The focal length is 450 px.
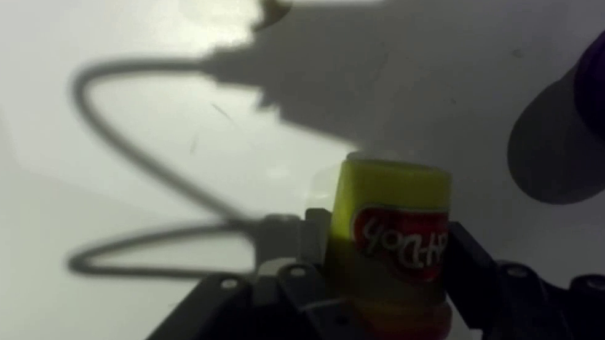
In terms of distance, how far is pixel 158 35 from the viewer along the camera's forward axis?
16.7 cm

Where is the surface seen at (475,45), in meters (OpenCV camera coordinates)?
(0.063, -0.045, 0.168)

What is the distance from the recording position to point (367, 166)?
147 millimetres

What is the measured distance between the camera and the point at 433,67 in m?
0.17

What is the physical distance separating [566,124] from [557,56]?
2.6 cm

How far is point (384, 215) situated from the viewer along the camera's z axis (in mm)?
142

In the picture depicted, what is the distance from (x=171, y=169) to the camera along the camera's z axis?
0.18 meters

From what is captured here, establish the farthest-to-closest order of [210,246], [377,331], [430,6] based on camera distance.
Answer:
1. [210,246]
2. [430,6]
3. [377,331]

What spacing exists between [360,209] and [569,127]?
93 millimetres

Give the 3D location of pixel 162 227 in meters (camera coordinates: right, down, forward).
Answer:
(-0.058, 0.024, 0.185)

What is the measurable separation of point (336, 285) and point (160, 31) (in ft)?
0.36

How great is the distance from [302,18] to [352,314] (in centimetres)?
11.0

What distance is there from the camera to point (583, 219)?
0.18 meters

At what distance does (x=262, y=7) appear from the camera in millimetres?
164

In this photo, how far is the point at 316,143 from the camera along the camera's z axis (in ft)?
0.58

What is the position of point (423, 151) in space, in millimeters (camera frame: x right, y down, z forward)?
(47, -7, 177)

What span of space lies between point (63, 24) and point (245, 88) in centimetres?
7.0

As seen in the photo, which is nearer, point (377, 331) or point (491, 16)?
point (377, 331)

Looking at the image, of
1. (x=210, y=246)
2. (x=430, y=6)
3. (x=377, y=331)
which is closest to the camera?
(x=377, y=331)

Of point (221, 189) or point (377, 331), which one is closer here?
point (377, 331)

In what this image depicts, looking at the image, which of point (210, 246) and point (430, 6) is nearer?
point (430, 6)

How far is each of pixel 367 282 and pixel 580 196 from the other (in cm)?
10.2

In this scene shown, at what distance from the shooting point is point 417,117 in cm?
17.4
